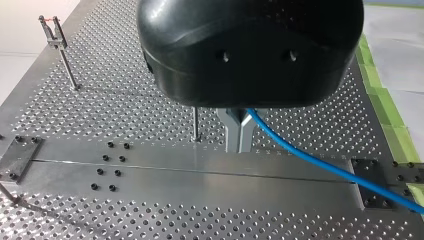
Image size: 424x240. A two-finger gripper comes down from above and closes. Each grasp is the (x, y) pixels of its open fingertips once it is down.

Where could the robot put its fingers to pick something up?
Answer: [[38, 31], [68, 33]]

